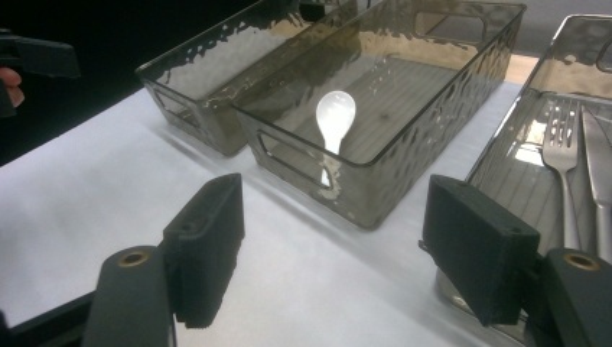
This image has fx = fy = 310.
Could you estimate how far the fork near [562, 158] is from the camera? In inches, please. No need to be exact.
Close to 10 inches.
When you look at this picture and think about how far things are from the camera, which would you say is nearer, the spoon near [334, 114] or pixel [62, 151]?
It looks like the spoon near [334, 114] is nearer.
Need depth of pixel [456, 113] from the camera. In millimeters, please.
Approximately 279 millimeters.
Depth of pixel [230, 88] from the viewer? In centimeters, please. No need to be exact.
31 centimeters from the camera.
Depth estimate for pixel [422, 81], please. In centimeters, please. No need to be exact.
I'd say 38 centimeters.
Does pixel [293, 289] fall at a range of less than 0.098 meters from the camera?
Nope
